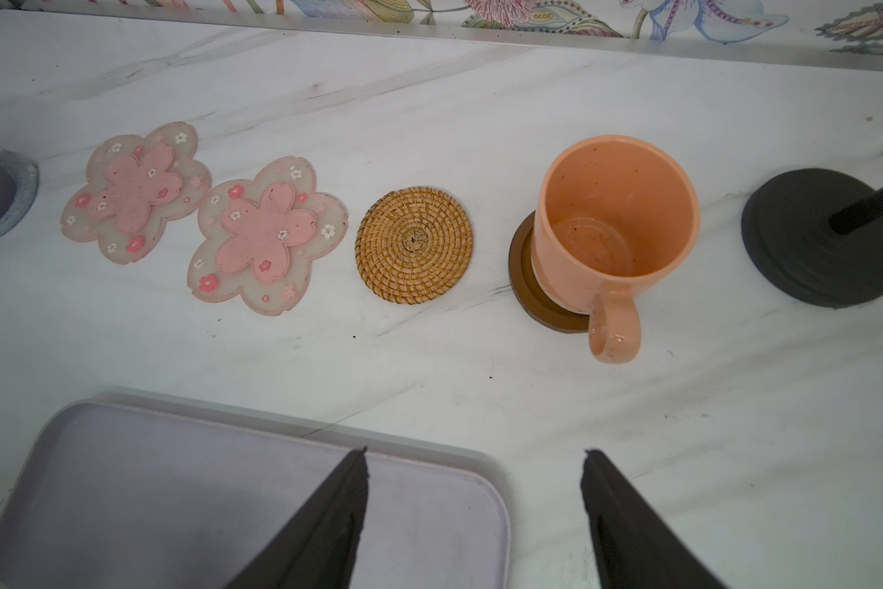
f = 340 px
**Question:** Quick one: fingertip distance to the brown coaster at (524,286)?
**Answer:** It's 0.196 metres.

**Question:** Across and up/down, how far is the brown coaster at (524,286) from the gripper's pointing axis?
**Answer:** Move the gripper 0.040 metres right and 0.040 metres down.

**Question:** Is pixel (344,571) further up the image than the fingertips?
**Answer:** No.

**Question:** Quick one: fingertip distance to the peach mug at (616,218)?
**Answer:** It's 0.227 metres.

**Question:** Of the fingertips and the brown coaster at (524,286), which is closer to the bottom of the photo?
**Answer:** The fingertips are nearer the bottom of the photo than the brown coaster at (524,286).

